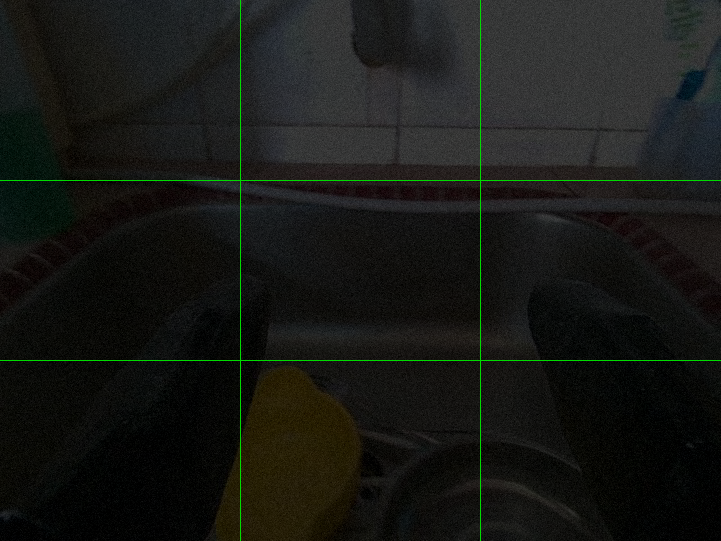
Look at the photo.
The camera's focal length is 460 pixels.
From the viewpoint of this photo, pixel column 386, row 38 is 323 mm away.
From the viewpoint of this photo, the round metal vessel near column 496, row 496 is 297 mm away.
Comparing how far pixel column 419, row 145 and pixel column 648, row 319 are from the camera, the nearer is pixel column 648, row 319.
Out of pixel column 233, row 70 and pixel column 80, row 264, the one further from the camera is pixel column 233, row 70.
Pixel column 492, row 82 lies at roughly 397 mm from the camera.
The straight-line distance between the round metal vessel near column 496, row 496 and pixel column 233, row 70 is 402 mm.
